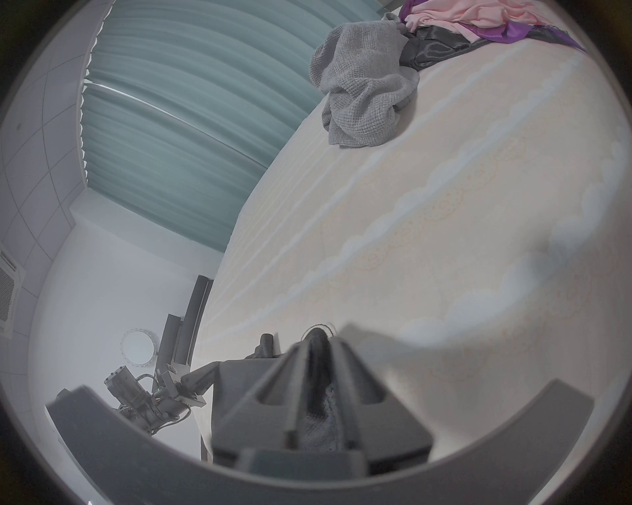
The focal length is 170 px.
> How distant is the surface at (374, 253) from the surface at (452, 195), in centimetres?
approx. 6.3 cm
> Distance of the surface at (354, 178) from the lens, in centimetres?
approx. 17.0 cm
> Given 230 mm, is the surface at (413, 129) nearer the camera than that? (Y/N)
Y
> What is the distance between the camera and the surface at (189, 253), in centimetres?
approx. 208.9 cm
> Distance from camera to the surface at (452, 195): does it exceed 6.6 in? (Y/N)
N
